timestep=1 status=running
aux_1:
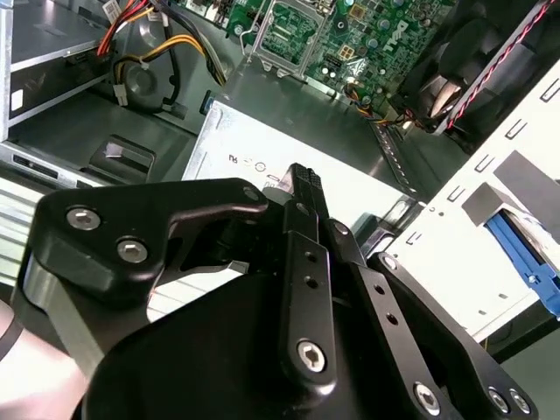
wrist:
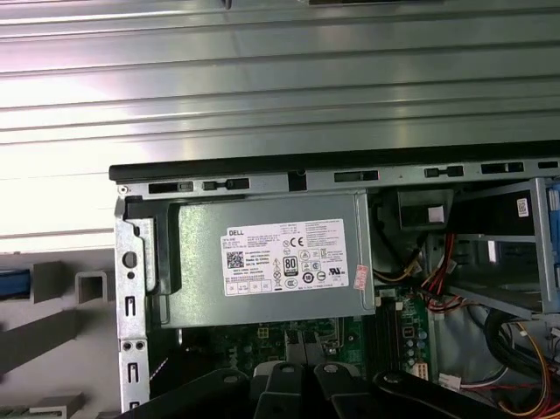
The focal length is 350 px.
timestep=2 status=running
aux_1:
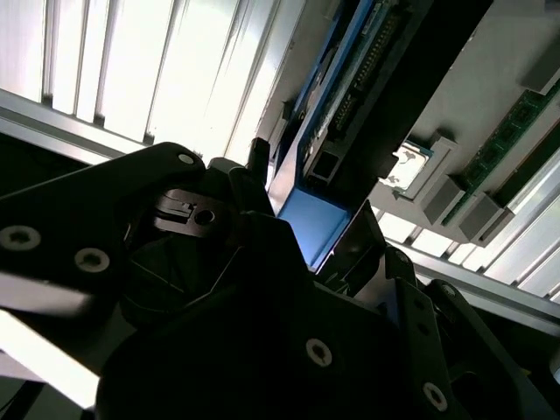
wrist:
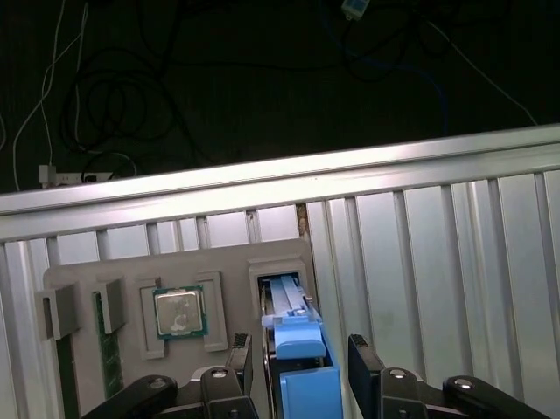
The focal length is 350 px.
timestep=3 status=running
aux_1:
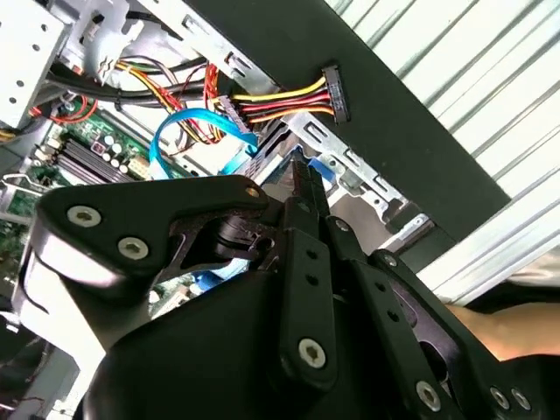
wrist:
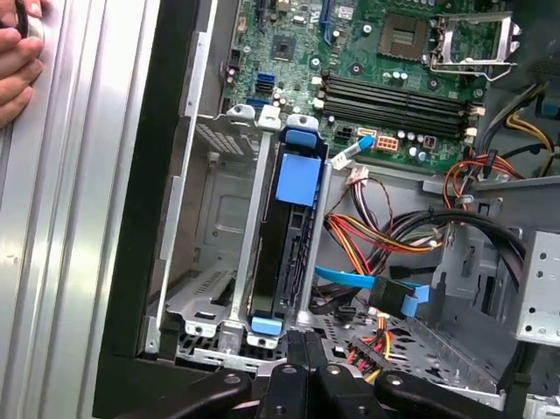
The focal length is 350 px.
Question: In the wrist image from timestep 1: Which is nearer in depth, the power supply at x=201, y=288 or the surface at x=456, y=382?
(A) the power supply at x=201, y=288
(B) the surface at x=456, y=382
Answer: A

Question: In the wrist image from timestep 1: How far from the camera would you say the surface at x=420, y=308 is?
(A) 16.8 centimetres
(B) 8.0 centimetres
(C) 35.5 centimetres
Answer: C

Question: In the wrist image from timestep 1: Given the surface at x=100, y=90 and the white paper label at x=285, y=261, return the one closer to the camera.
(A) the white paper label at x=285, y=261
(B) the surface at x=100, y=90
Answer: A

